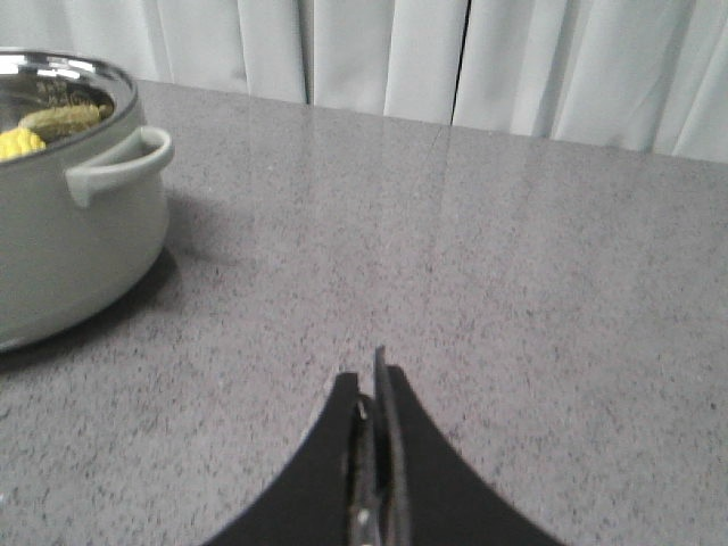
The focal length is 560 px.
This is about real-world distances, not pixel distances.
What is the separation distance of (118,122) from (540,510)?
1.070 ft

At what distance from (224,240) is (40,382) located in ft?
0.601

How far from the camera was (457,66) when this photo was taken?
69.2cm

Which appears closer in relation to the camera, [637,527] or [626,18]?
[637,527]

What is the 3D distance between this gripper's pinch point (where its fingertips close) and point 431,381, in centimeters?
25.3

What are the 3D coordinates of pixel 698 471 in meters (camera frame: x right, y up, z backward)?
(0.190, -0.119, -0.316)

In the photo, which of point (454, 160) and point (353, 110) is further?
point (353, 110)

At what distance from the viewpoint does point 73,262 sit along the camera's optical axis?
0.342m

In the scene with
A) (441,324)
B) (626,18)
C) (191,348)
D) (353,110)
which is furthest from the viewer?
(353,110)

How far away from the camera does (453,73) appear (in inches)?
27.39

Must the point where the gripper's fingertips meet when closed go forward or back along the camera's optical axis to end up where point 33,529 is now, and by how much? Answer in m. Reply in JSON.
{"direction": "forward", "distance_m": 0.155}

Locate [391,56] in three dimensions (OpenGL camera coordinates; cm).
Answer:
(3.9, 25.5, -70.5)

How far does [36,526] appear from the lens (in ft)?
0.895

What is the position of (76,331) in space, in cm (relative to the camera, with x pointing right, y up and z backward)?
(-19.3, -4.9, -38.4)

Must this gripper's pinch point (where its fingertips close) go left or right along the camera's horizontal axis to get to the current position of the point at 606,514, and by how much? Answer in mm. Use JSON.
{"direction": "right", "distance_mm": 124}

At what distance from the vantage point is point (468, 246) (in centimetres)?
49.5

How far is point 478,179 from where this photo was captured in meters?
0.606

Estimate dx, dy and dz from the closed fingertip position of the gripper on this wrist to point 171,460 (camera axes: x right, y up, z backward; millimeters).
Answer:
(-106, -77, -190)

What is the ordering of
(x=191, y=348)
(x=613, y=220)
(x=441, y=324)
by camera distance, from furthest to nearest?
(x=613, y=220) → (x=441, y=324) → (x=191, y=348)

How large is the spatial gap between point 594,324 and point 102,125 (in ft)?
1.174

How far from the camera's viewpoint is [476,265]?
0.470m

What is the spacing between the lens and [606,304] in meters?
0.436

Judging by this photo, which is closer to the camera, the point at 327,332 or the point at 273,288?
the point at 327,332

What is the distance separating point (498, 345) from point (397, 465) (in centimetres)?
32.8

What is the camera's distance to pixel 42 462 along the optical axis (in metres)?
0.301

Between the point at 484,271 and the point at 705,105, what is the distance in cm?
38.3

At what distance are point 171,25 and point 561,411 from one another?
27.28 inches
